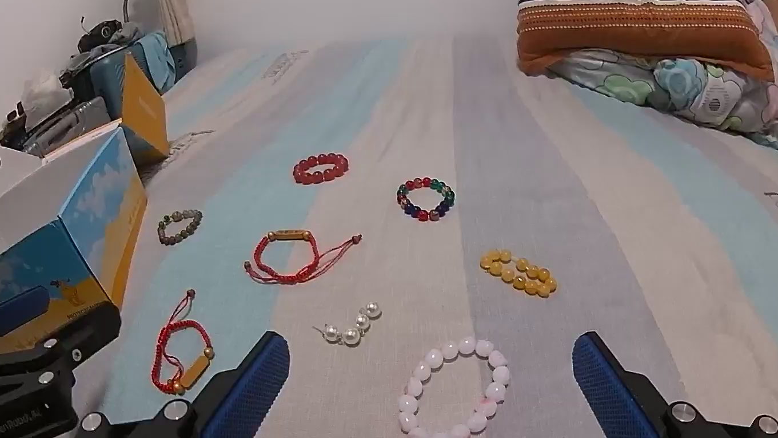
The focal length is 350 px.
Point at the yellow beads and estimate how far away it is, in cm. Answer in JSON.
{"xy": [522, 273], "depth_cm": 27.3}
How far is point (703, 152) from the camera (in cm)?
48.3
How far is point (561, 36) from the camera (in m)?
0.707
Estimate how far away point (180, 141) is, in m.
0.559
